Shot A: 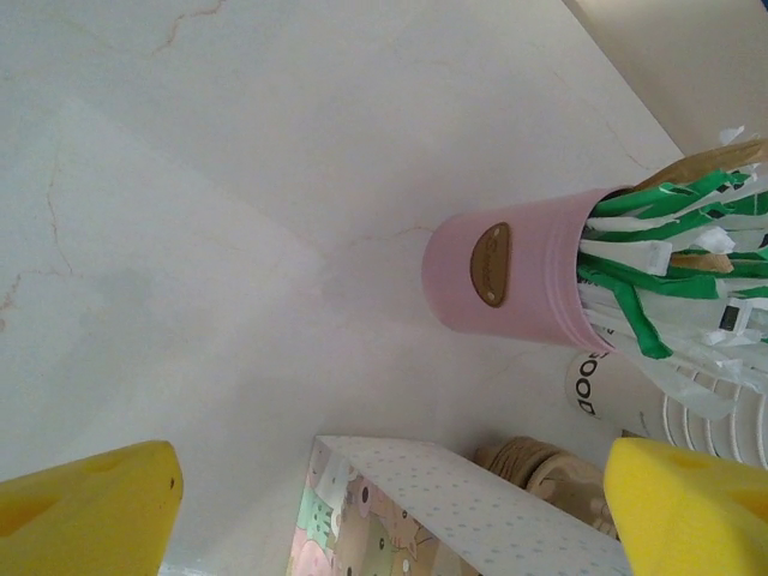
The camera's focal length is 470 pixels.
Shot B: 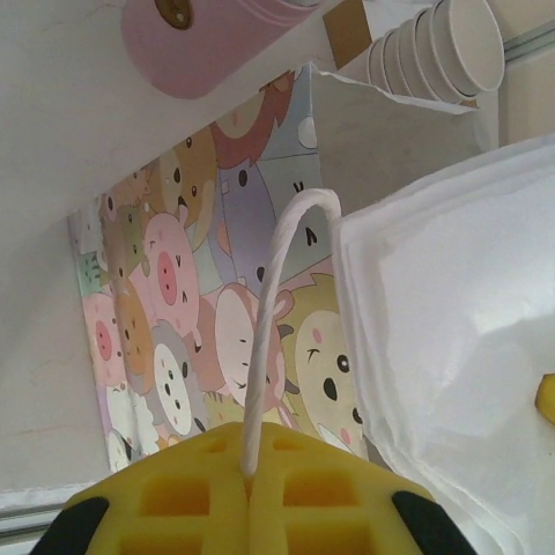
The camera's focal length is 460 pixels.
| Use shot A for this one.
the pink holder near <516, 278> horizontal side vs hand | right |
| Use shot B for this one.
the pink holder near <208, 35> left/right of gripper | left |
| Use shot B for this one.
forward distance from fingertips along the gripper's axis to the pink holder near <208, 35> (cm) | 31 |
